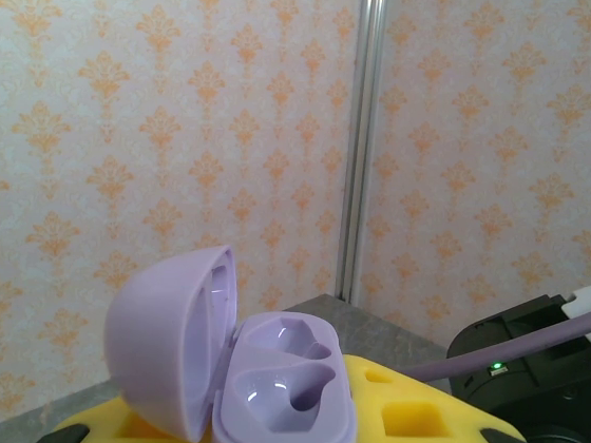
Prompt: Find the distance between the lilac charging case @ (282, 396) and the surface at (353, 20).
Response: It's about 80.8 cm.

Prompt: Find the distance between the surface at (521, 71) and the surface at (415, 265).
Response: It's about 37.0 cm.

Prompt: Find the distance between the surface at (49, 357) and the surface at (128, 64).
Response: It's about 37.8 cm.

Prompt: Find the distance between the surface at (370, 391) and the surface at (36, 97).
Response: It's about 49.7 cm.

Prompt: What distance separates the lilac charging case @ (282, 396) from the camera?
Response: Estimated at 6.5 cm.

Prompt: Tell me the distance from the viewpoint to the surface at (128, 64).
Response: I'd say 49.9 cm.

Prompt: Quick one: depth of the surface at (370, 391)?
Response: 7.0 cm or so.

